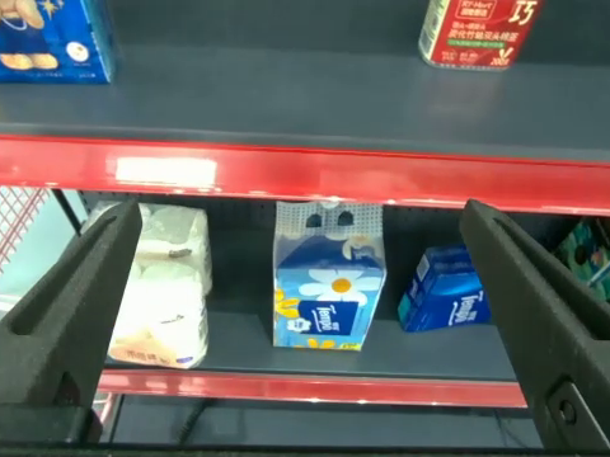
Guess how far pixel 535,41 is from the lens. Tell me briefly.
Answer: Its depth is about 44.9 cm.
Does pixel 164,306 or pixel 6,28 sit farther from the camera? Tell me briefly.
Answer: Pixel 164,306 is the farther one.
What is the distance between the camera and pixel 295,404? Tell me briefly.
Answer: Around 98.7 cm.
